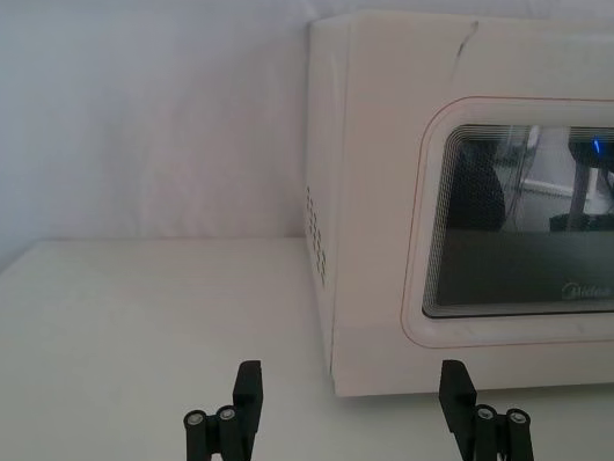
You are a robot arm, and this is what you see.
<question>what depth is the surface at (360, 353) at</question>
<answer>29.5 centimetres</answer>
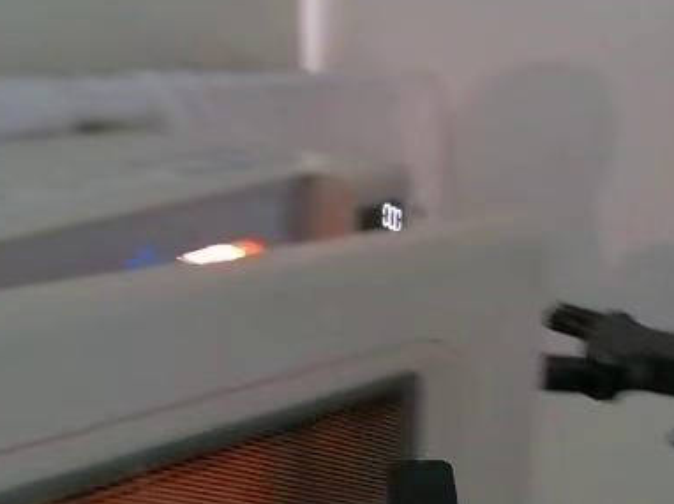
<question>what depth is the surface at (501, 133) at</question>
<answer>110.5 centimetres</answer>
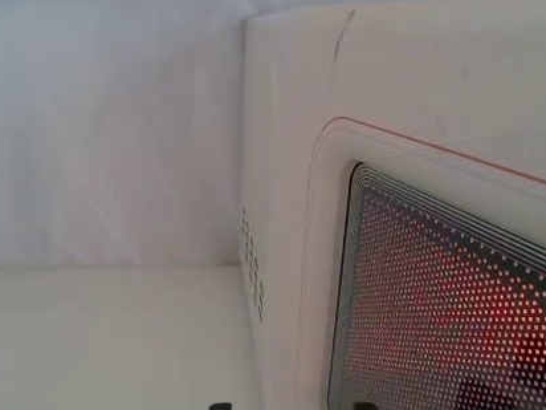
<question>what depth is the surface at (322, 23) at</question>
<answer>23.0 centimetres</answer>
